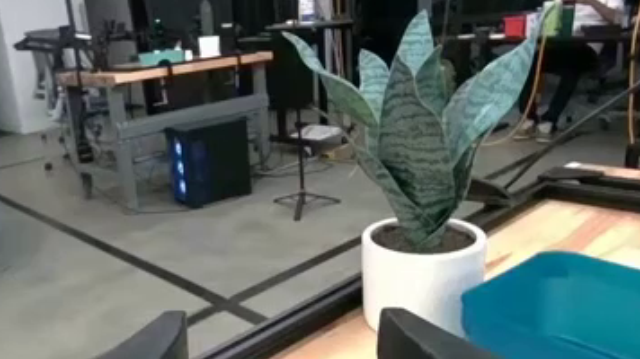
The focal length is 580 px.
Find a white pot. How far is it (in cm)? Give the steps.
Position in the image: (417, 282)
Opposite edges: (362, 278), (484, 278)
Size in the image = 484 - 362 = 122 px
Real size ≈ 9.2 cm
Depth = focal length × real size / size in the image = 580 × 9.2 / 122 = 43.7 cm
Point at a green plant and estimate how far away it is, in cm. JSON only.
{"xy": [421, 128], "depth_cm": 38.0}
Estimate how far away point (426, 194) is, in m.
0.426
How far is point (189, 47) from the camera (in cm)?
336.0
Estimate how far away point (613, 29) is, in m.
3.136
